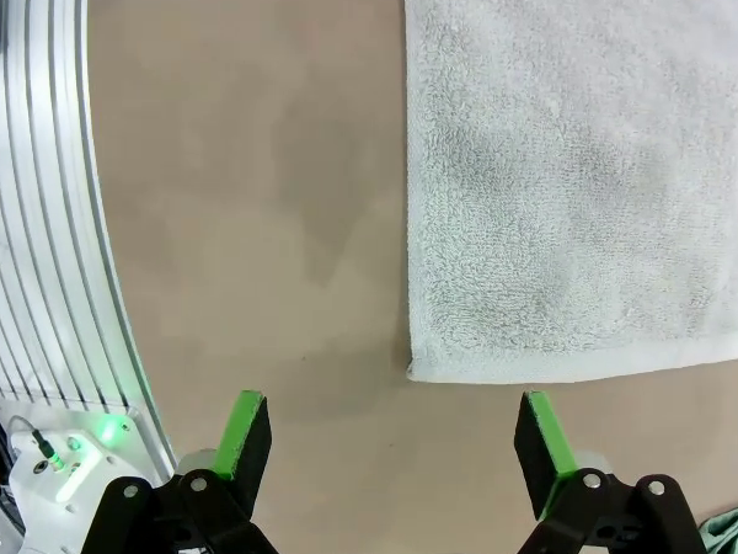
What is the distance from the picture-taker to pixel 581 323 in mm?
182

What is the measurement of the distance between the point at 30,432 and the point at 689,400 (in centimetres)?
61.0

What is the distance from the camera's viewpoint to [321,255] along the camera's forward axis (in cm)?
17.4

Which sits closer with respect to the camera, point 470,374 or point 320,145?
point 320,145

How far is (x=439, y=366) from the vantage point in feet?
0.63

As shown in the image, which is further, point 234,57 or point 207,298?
point 207,298

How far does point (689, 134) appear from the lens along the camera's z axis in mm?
148

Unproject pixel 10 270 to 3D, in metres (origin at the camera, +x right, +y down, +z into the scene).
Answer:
(-0.349, -0.009, 0.334)

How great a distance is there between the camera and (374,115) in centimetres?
15.3

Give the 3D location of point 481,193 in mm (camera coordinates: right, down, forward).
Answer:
(42, -31, 163)

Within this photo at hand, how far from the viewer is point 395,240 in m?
0.17

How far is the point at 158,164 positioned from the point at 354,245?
8.6cm

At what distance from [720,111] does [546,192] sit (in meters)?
0.10

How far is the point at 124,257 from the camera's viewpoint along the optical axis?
0.578ft

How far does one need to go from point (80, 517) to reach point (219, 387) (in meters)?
0.30

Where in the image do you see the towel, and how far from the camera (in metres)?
(575, 177), 0.159 metres

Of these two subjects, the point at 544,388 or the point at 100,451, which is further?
the point at 100,451

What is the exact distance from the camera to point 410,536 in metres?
0.24
